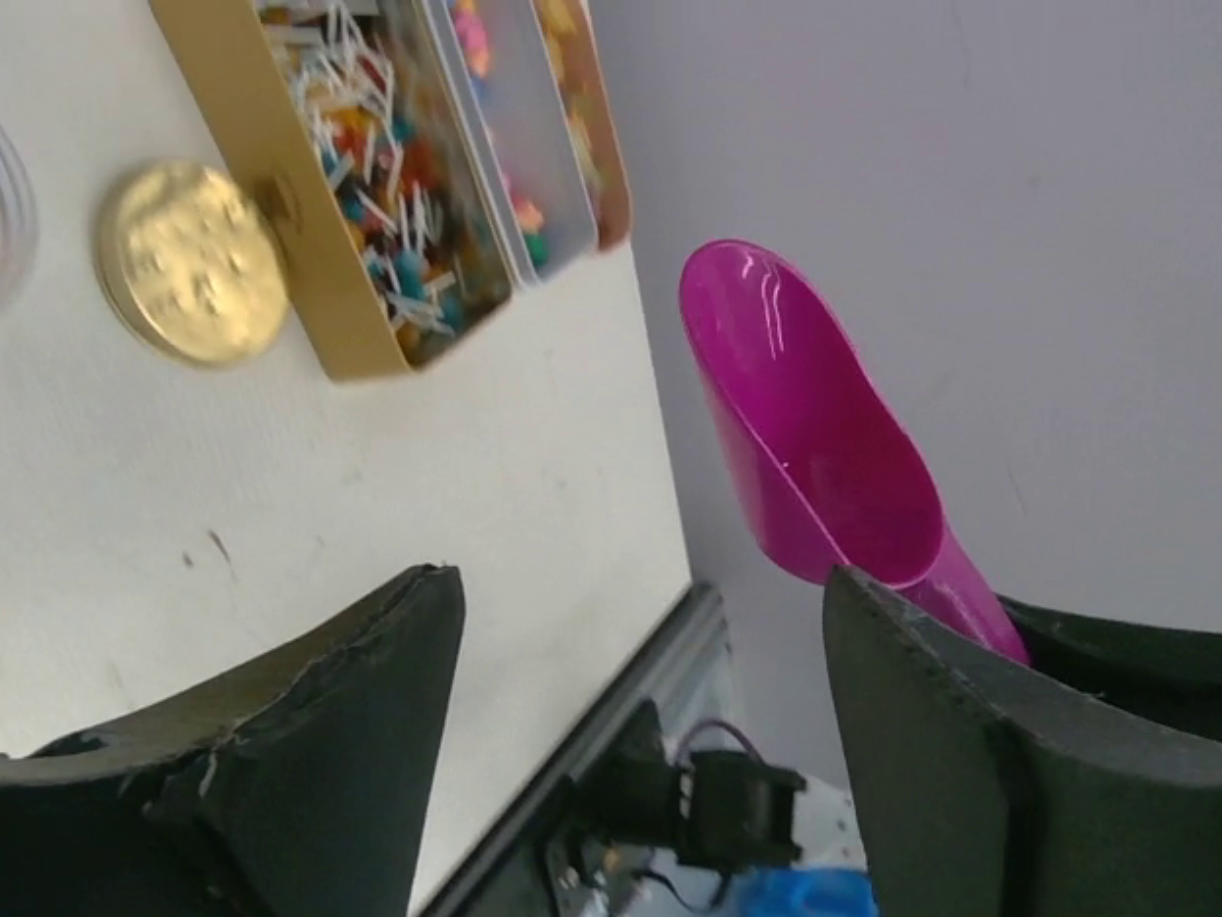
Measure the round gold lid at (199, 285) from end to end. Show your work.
Real size ~ 8.0 cm
Edges: (143, 172), (237, 361)
Size in the image = sqrt((237 - 143)**2 + (361 - 172)**2) = 211 px
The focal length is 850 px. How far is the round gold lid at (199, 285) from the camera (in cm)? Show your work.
Distance from the camera = focal length * real size / size in the image = 850 * 8.0 / 211 = 32.2 cm
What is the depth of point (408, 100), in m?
0.463
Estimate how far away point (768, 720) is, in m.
0.976
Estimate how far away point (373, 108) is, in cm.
44.0
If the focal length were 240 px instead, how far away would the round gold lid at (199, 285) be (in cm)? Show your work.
Distance from the camera = focal length * real size / size in the image = 240 * 8.0 / 211 = 9.1 cm
